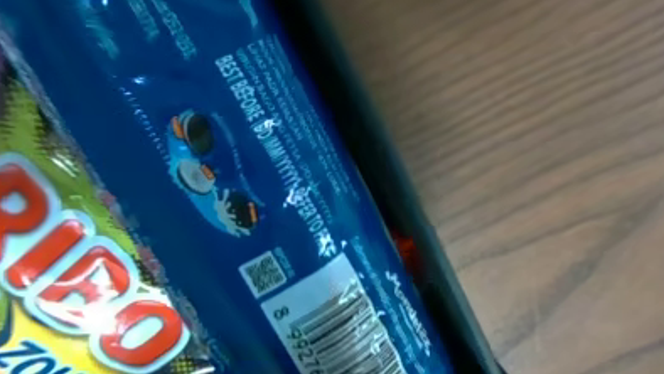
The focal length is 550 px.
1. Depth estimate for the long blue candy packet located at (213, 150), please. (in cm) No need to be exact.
About 9 cm.
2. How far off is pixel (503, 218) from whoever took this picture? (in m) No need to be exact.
About 0.19 m.
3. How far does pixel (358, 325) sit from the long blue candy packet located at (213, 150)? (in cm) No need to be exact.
About 4 cm.
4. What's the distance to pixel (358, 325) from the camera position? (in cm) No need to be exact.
About 10 cm.
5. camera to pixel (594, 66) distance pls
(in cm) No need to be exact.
About 19 cm.
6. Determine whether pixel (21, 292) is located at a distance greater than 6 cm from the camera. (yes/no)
Yes.
